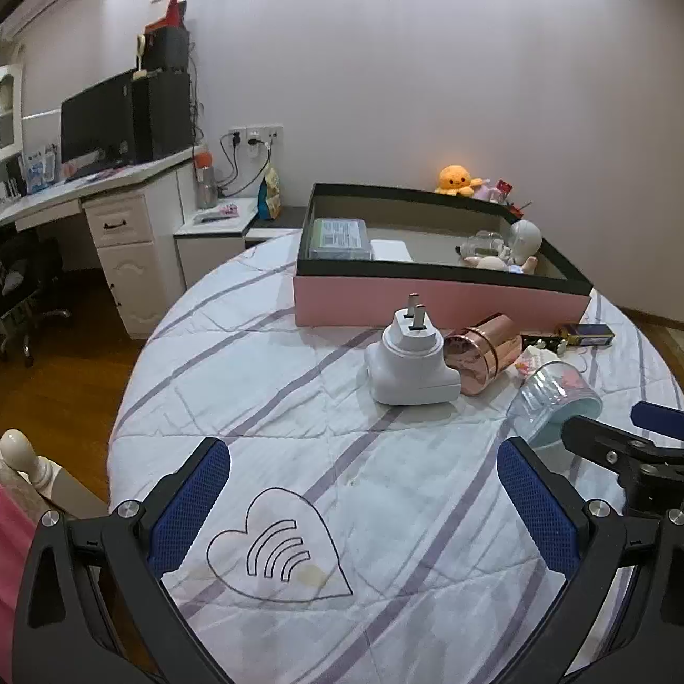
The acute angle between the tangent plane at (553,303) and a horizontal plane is 88 deg.
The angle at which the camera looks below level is 41 deg.
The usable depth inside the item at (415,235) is 52 mm.
